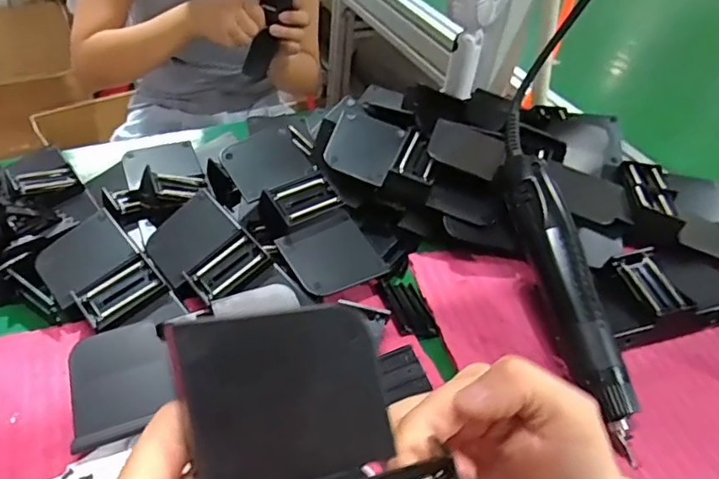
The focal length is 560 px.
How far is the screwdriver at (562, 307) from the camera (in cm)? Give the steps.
Opposite edges: (516, 150), (629, 462)
Physical size across the line of sight ≈ 23.8 cm
Size in pixels = √((629 - 516)² + (462 - 150)²) = 332 px
Distance = focal length × physical size / size in pixels = 560 × 23.8 / 332 = 40.1 cm
